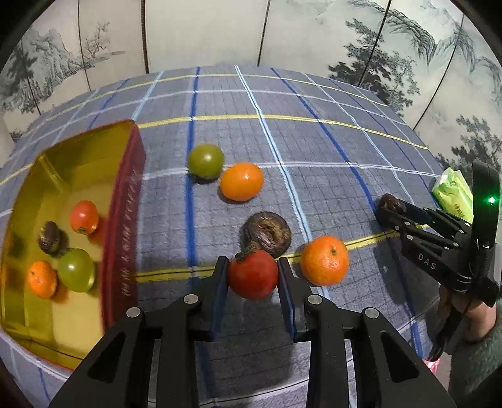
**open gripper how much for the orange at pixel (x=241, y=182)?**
3.8 cm

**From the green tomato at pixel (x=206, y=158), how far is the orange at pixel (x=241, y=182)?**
4.1 cm

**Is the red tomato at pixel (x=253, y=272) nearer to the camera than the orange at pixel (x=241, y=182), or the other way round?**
The red tomato

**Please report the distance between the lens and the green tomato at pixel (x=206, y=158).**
16.7 cm

